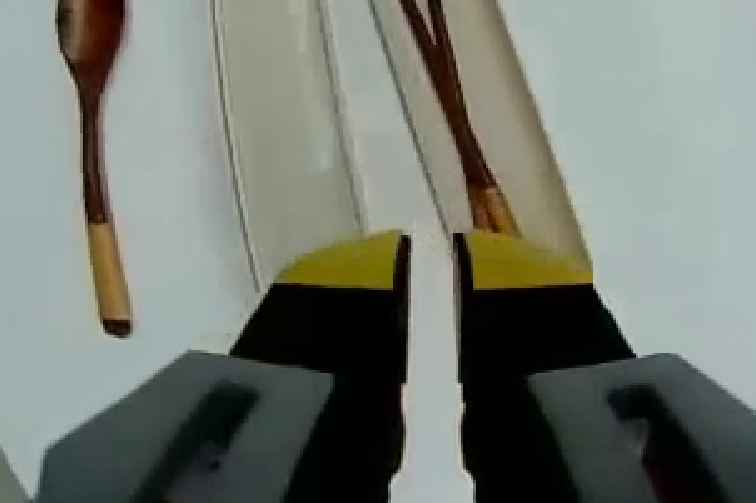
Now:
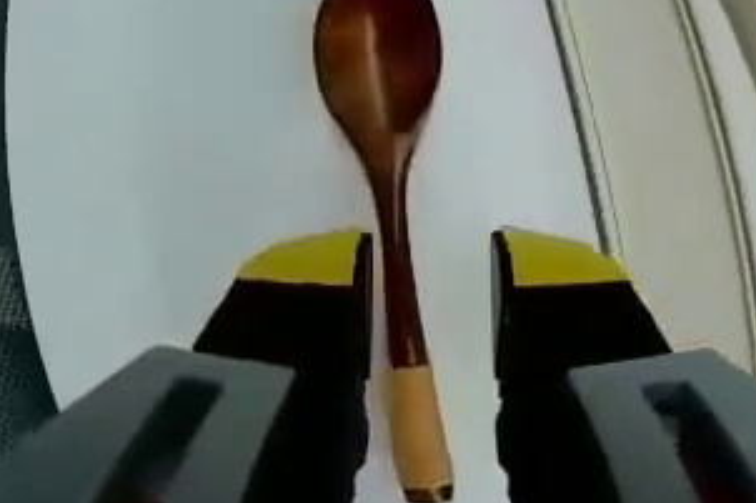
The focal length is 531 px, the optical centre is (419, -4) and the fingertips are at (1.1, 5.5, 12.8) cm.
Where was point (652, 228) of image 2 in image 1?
[269, 164]
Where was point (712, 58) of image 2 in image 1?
[336, 32]
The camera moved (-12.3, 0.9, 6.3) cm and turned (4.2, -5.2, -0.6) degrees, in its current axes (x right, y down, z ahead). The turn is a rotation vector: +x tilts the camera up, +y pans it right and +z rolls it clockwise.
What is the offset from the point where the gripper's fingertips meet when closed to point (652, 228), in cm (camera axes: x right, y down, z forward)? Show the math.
Match in image 1: (269, 164)
Lens distortion: too large to triangulate
Depth by eye ≈ 15.0 cm
Right of the camera ≈ 7.6 cm
Down from the camera ≈ 7.6 cm
From the fingertips = (right, down, depth) − fingertips = (7.6, 7.6, 15.0) − (1.1, 5.5, 12.8) = (6.5, 2.1, 2.2) cm
Is that point where the fingertips would close? no
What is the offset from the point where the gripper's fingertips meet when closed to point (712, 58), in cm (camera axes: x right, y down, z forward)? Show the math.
Match in image 1: (336, 32)
Lens distortion: too large to triangulate
Depth by eye ≈ 17.5 cm
Right of the camera ≈ 10.9 cm
Down from the camera ≈ 2.3 cm
From the fingertips = (right, down, depth) − fingertips = (10.9, 2.3, 17.5) − (1.1, 5.5, 12.8) = (9.8, -3.2, 4.7) cm
Is that point where the fingertips would close? no
